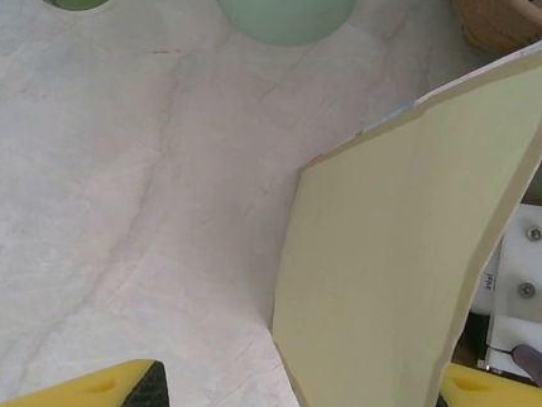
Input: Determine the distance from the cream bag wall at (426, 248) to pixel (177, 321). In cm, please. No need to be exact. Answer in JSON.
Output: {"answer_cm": 26}
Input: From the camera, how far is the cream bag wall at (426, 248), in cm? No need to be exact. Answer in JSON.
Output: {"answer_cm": 9}
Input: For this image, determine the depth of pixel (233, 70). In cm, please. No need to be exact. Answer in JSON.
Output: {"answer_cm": 33}
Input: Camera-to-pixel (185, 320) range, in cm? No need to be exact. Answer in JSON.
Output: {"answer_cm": 32}
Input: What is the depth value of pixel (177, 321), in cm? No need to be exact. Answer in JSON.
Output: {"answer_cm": 32}
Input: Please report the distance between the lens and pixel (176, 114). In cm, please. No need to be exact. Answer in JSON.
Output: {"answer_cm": 33}
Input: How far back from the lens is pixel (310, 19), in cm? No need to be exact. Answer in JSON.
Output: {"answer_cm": 30}
